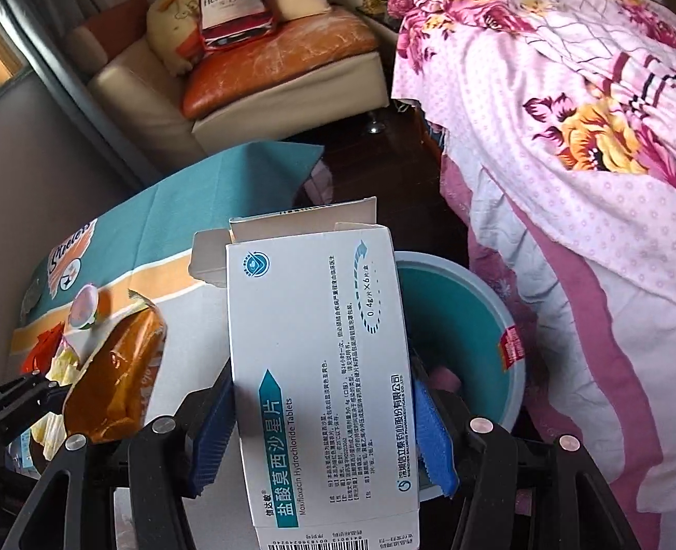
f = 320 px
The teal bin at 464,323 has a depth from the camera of 0.333 m.
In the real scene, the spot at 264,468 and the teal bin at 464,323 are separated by 0.294 m, point to point.
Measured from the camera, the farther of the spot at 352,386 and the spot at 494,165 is the spot at 494,165.
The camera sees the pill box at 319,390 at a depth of 0.098 m.
